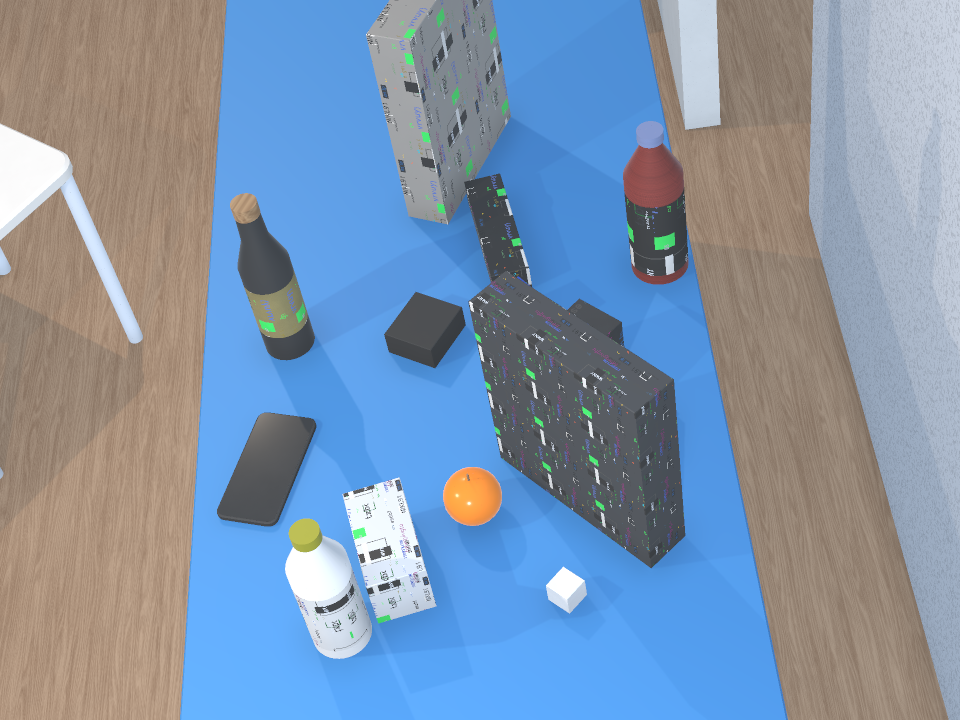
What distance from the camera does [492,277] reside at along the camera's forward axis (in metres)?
1.948

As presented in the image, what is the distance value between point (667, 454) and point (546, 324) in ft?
0.563

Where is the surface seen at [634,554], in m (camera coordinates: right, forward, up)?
(0.160, 1.706, -0.201)

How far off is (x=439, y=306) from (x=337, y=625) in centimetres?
45.1

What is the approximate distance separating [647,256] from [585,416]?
0.387m

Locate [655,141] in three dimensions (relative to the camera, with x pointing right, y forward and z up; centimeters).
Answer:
(19.2, 180.6, 23.9)

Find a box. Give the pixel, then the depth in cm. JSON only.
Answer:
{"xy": [496, 228], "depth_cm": 199.8}

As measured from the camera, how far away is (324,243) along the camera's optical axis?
6.803 feet

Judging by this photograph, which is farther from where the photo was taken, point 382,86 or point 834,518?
point 834,518

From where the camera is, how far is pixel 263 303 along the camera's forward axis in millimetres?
1879

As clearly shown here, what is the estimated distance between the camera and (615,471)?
5.294ft

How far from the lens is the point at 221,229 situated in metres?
2.116

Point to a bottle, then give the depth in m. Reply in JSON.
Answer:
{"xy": [655, 209], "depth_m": 1.857}

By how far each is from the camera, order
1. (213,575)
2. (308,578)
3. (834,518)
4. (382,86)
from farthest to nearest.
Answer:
(834,518), (382,86), (213,575), (308,578)

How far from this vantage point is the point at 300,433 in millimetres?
1867

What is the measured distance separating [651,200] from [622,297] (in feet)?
0.480

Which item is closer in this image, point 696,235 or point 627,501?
point 627,501

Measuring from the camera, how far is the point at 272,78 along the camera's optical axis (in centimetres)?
230.1

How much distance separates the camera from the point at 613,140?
212.4 centimetres
